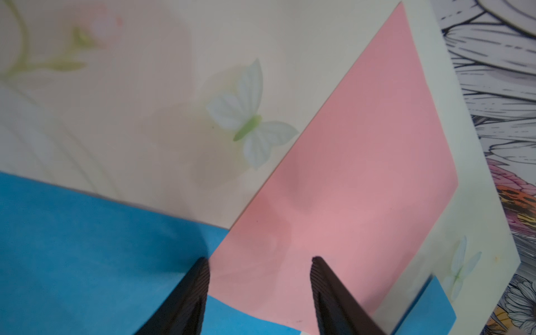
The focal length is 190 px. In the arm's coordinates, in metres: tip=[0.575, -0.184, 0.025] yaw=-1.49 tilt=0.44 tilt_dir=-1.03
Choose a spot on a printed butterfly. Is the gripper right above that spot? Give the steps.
Printed butterfly: pixel (231, 109)
Spot straight below the gripper: (253, 248)
Gap right in the image ≈ -0.008 m
Gap up in the image ≈ 0.073 m
Image right, in the arm's axes = (cos(yaw), sin(yaw)) = (cos(-1.49), sin(-1.49)) = (0.081, -0.997)
Image up, in the arm's axes = (-sin(yaw), cos(yaw)) = (0.997, 0.081)
Move = gap right * image right + gap up * image up = -0.008 * (0.081, -0.997) + 0.073 * (0.997, 0.081) = (0.072, 0.014) m
Target = tip + move = (0.575, -0.184) + (0.072, 0.014) = (0.647, -0.170) m
Length of the move = sqrt(0.072^2 + 0.014^2) = 0.073 m
Lined up (within 0.02 m)? 0.073 >= 0.02, so no
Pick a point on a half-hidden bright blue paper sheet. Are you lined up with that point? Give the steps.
Half-hidden bright blue paper sheet: pixel (95, 258)
Spot straight below the gripper: (253, 248)
Gap right in the image ≈ -0.069 m
Gap up in the image ≈ 0.018 m (as if seen from straight overhead; perspective puts the point's pixel below the landing spot)
Image right, in the arm's axes = (cos(yaw), sin(yaw)) = (cos(-1.49), sin(-1.49)) = (0.081, -0.997)
Image up, in the arm's axes = (-sin(yaw), cos(yaw)) = (0.997, 0.081)
Move = gap right * image right + gap up * image up = -0.069 * (0.081, -0.997) + 0.018 * (0.997, 0.081) = (0.012, 0.070) m
Target = tip + move = (0.575, -0.184) + (0.012, 0.070) = (0.587, -0.114) m
Length of the move = sqrt(0.012^2 + 0.070^2) = 0.071 m
Lined up (within 0.02 m)? 0.071 >= 0.02, so no
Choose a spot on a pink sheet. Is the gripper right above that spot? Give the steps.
Pink sheet: pixel (350, 203)
Spot straight below the gripper: (253, 248)
Gap right in the image ≈ 0.074 m
Gap up in the image ≈ 0.011 m
Image right, in the arm's axes = (cos(yaw), sin(yaw)) = (cos(-1.49), sin(-1.49)) = (0.081, -0.997)
Image up, in the arm's axes = (-sin(yaw), cos(yaw)) = (0.997, 0.081)
Move = gap right * image right + gap up * image up = 0.074 * (0.081, -0.997) + 0.011 * (0.997, 0.081) = (0.017, -0.073) m
Target = tip + move = (0.575, -0.184) + (0.017, -0.073) = (0.592, -0.257) m
Length of the move = sqrt(0.017^2 + (-0.073)^2) = 0.075 m
Lined up (within 0.02 m)? 0.075 >= 0.02, so no
